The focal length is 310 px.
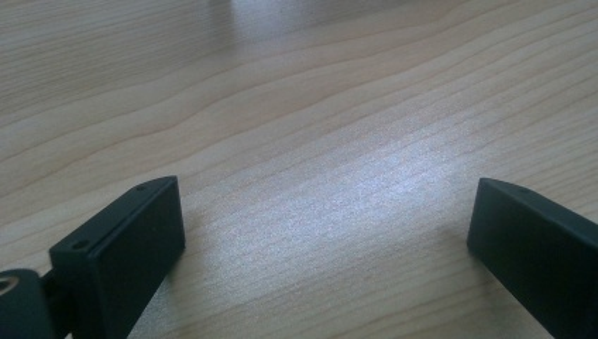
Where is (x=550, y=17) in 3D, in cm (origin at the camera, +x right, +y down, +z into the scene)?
(12.4, -7.5, 14.9)

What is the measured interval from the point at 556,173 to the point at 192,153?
135 mm

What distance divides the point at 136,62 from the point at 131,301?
10.9cm

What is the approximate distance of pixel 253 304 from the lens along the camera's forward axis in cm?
9.2

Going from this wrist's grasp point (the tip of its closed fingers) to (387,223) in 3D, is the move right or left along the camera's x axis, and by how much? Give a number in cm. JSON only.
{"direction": "right", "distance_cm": 2.0}

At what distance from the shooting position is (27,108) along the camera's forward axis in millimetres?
123

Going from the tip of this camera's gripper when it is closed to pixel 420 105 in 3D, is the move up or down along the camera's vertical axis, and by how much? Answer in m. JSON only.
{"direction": "up", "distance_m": 0.034}

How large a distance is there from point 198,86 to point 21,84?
2.96 inches

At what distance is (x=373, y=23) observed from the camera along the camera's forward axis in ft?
0.48

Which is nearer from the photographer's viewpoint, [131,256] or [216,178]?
[131,256]

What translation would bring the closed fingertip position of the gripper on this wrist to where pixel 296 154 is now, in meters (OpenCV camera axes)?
(-0.010, -0.013, 0.001)

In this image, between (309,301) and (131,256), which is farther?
(309,301)

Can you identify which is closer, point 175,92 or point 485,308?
point 485,308

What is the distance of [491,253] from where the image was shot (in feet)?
0.26

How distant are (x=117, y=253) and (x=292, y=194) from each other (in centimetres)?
5.9

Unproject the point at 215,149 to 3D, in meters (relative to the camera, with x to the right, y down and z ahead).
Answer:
(-0.032, -0.008, 0.115)

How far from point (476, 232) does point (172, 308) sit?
0.304 ft

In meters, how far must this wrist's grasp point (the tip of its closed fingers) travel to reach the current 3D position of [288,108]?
0.04

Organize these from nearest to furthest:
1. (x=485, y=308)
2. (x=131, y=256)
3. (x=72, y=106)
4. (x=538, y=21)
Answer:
(x=131, y=256) → (x=485, y=308) → (x=72, y=106) → (x=538, y=21)

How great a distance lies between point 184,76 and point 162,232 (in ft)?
0.26

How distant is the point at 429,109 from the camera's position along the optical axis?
12.4cm

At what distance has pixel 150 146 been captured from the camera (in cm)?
11.5

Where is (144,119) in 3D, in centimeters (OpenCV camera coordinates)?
(-6.1, -2.0, 12.1)

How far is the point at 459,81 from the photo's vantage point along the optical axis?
0.430ft

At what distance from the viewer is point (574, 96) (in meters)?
0.13

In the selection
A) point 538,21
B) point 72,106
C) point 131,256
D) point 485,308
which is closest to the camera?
point 131,256

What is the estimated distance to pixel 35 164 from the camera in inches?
4.39
